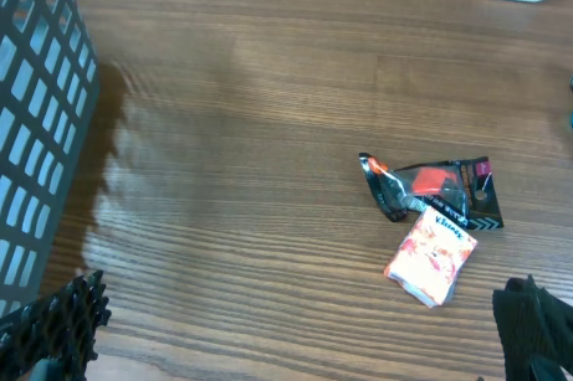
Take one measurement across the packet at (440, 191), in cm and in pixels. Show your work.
Physical span ≈ 12.5 cm
Opposite edges: (370, 189), (495, 194)
Apparent span = √((495 − 370)² + (194 − 189)²) = 125 px
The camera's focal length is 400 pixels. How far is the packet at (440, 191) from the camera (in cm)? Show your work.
Depth = focal length × physical span ÷ apparent span = 400 × 12.5 ÷ 125 = 40.0 cm
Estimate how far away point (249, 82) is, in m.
0.439
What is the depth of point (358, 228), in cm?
38.5
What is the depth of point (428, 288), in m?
0.337
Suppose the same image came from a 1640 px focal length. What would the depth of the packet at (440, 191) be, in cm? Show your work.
Depth = focal length × physical span ÷ apparent span = 1640 × 12.5 ÷ 125 = 164.0 cm
